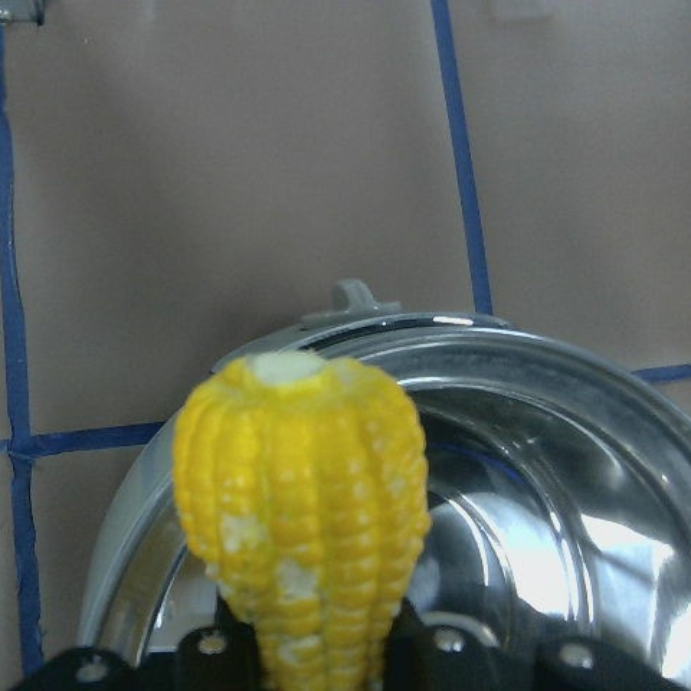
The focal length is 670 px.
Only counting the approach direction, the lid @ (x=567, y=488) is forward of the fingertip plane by 0.115 metres.
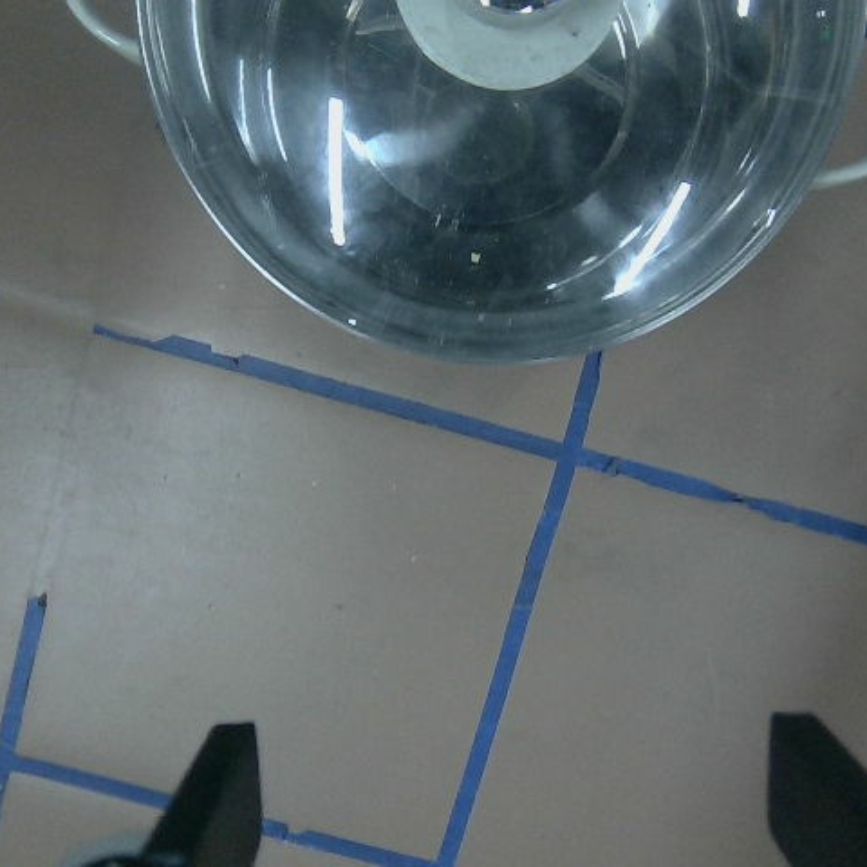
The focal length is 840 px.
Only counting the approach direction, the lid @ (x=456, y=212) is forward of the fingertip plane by 0.235 metres.
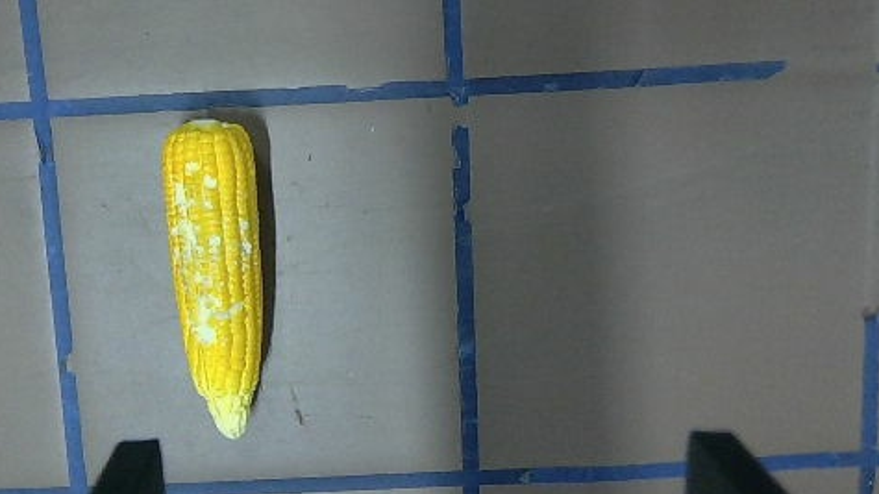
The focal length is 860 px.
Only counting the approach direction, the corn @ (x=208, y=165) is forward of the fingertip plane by 0.284 metres.
